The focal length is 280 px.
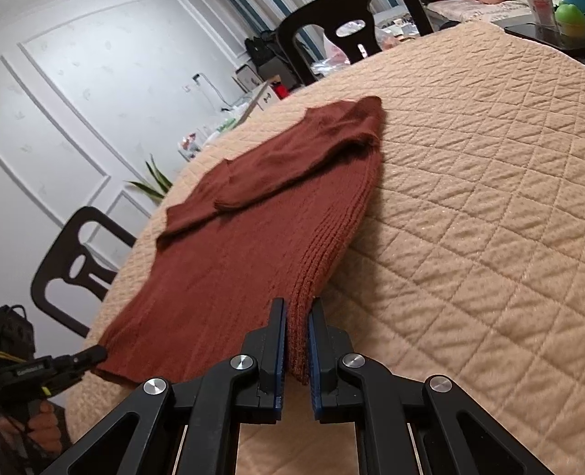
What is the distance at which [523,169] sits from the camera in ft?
0.464

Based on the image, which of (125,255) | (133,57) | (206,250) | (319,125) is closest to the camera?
(206,250)

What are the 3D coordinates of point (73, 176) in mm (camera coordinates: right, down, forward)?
(-1272, -354, 1240)

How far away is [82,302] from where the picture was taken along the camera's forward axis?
1158mm

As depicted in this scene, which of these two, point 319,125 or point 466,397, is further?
point 319,125

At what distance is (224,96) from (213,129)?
646 mm

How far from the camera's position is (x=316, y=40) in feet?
10.690

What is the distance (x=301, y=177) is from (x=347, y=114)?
0.358 ft

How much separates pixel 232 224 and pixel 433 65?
34.8 centimetres

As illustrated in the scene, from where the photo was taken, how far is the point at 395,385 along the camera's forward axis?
6.8cm

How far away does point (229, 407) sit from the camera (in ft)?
0.209

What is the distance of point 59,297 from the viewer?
105.2 centimetres

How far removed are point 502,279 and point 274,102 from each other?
3.085 metres

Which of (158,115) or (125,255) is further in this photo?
(158,115)

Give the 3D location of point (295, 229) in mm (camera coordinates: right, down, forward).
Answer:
(2, -6, 211)

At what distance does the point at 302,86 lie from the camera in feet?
11.292

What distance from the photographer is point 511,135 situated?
0.163m

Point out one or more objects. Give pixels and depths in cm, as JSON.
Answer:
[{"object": "cover", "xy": [500, 249], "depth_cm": 12.6}, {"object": "sweater", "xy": [259, 244], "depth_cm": 22.8}]
